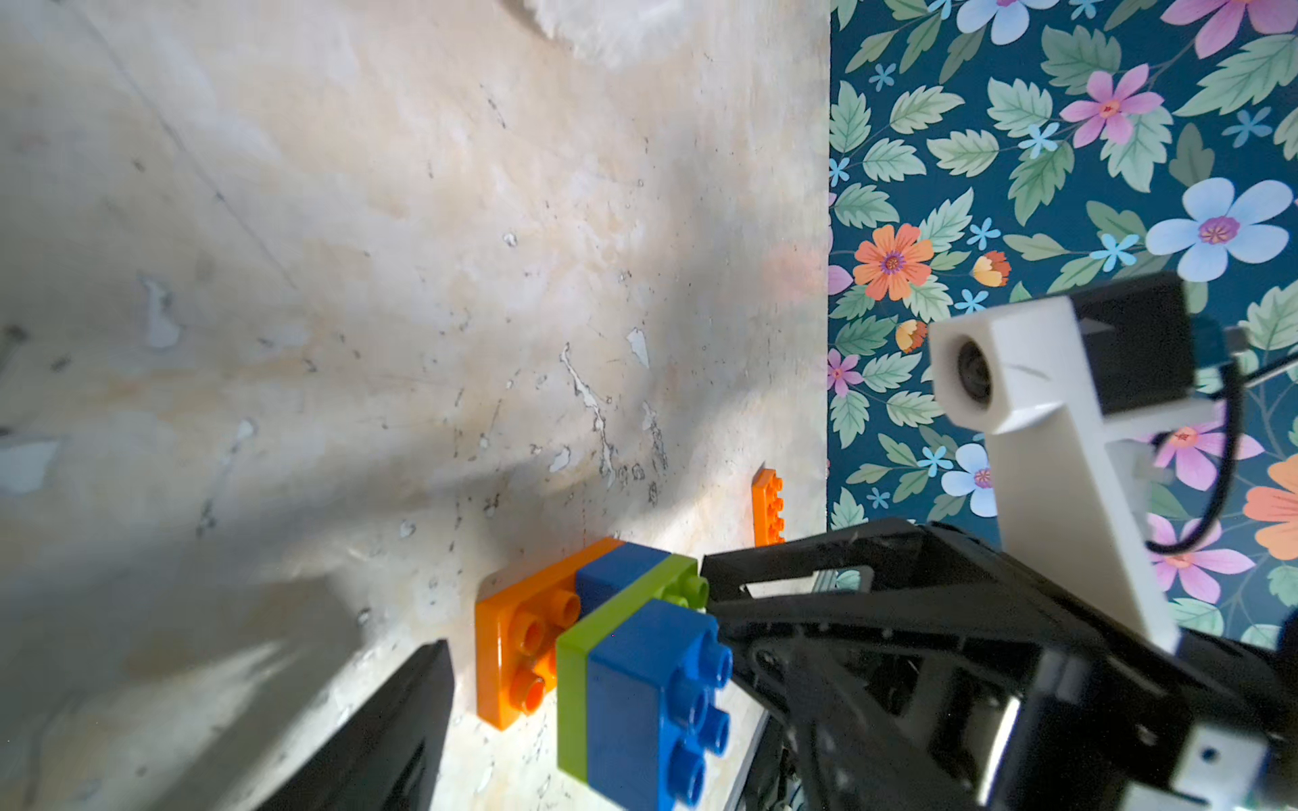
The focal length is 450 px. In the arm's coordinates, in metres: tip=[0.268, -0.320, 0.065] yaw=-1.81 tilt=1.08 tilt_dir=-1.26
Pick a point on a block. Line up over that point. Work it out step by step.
Block: pixel (633, 674)
Where the gripper would land: (485, 617)
Gap right in the image ≈ 0.004 m
Gap up in the image ≈ -0.004 m
Image right, in the arm's axes = (cos(yaw), sin(yaw)) = (cos(-1.81), sin(-1.81)) = (-0.237, -0.972)
Image up, in the arm's axes = (-sin(yaw), cos(yaw)) = (0.972, -0.237)
Move = gap right × image right + gap up × image up = 0.004 × (-0.237, -0.972) + (-0.004) × (0.972, -0.237) = (-0.005, -0.003) m
Goal = tip + move = (0.268, -0.320) + (-0.005, -0.003) = (0.263, -0.323) m
Distance to move = √((-0.005)² + (-0.003)²) = 0.006 m
Lined up already (within 0.02 m)? 0.006 < 0.02, so yes
